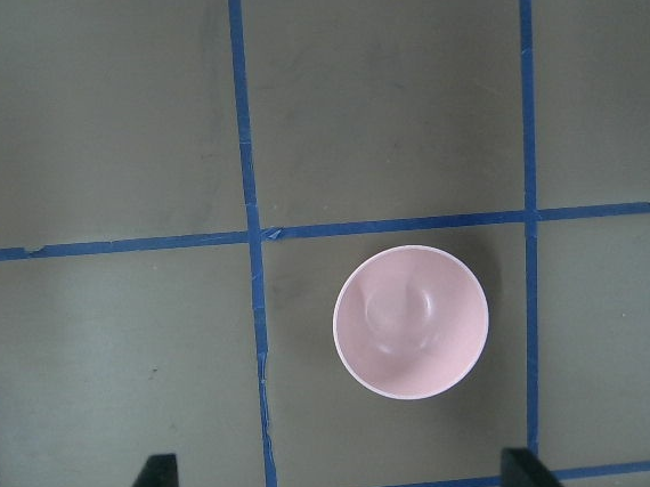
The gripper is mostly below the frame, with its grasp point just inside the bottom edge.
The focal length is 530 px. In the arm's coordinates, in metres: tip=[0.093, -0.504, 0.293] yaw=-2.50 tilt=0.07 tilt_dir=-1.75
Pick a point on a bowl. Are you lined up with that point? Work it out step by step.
Bowl: at (412, 311)
Going straight down, the gripper lands at: (296, 321)
Gap right in the picture ~ 0.098 m
Gap up in the picture ~ 0.007 m
Picture right, in the arm's axes = (cos(yaw), sin(yaw)) = (cos(-2.50), sin(-2.50)) = (-0.801, -0.598)
Picture up, in the arm's axes = (-sin(yaw), cos(yaw)) = (0.598, -0.801)
Move = gap right * picture right + gap up * picture up = 0.098 * (-0.801, -0.598) + 0.007 * (0.598, -0.801) = (-0.074, -0.064) m
New position = tip + move = (0.093, -0.504) + (-0.074, -0.064) = (0.019, -0.568) m
Distance to move = sqrt((-0.074)**2 + (-0.064)**2) = 0.098 m
Lined up (within 0.02 m)? 0.098 >= 0.02, so no
